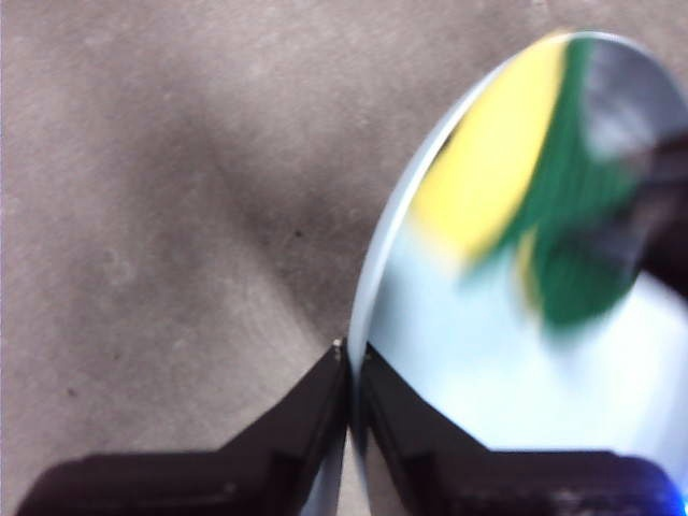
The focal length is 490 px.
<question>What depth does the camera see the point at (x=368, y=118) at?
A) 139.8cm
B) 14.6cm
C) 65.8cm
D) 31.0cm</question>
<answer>D) 31.0cm</answer>
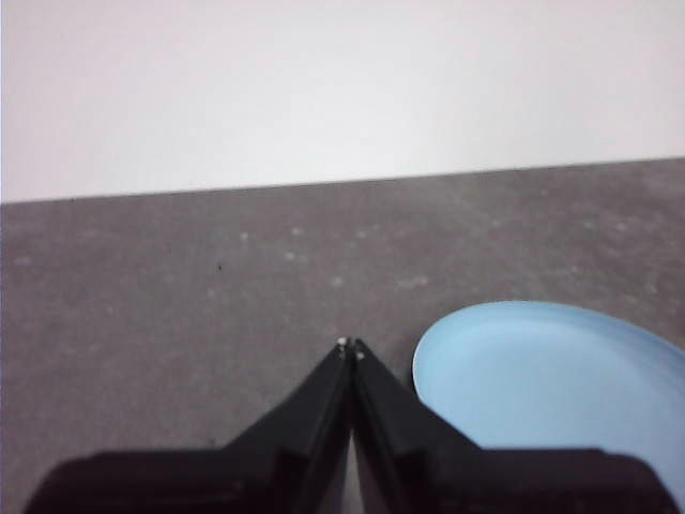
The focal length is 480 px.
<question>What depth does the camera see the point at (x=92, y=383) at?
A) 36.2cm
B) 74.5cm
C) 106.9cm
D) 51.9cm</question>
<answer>A) 36.2cm</answer>
